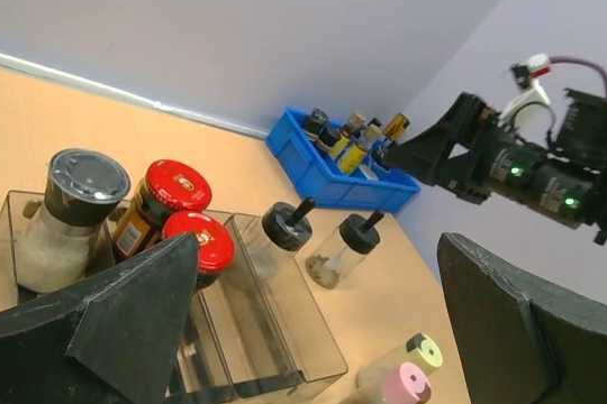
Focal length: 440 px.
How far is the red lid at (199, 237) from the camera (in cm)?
38.6
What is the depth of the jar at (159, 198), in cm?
42.2
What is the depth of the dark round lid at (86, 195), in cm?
37.5
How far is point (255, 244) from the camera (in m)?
0.54
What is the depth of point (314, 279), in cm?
67.6
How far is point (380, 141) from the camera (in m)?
0.95
